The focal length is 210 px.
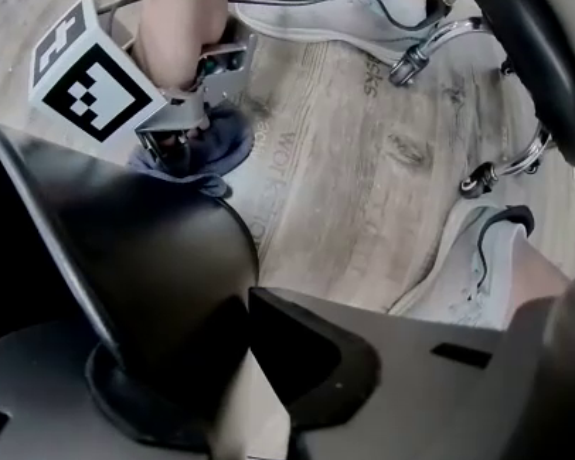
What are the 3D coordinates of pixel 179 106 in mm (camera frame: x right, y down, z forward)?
(-73, -85, 119)

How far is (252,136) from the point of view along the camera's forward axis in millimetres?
264

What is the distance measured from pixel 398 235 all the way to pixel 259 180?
0.685 feet

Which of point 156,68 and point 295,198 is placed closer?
point 156,68

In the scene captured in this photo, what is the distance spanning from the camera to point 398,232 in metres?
0.305

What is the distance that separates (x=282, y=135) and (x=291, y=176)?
5.7 centimetres

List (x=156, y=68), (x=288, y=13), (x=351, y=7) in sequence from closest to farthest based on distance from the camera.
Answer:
(x=156, y=68)
(x=351, y=7)
(x=288, y=13)

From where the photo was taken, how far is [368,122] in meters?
0.284

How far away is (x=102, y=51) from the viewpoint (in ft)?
0.190

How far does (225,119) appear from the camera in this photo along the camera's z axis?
0.771 feet

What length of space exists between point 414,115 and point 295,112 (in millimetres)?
190

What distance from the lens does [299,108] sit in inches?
10.58

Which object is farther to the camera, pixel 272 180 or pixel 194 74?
pixel 272 180

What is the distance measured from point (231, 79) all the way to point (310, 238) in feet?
0.688

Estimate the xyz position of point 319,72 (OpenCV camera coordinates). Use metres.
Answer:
(0.059, -0.225, 0.267)

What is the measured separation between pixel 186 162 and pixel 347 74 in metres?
0.269

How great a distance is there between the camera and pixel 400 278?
1.027 ft

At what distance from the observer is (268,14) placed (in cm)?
21.9

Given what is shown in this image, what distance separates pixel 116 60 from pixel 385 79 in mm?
357

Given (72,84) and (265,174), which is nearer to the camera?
(72,84)

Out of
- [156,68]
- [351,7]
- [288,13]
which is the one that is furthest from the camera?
[288,13]

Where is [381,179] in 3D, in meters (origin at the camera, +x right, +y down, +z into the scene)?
(0.133, -0.066, 0.294)

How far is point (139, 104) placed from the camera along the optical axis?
3.81 inches
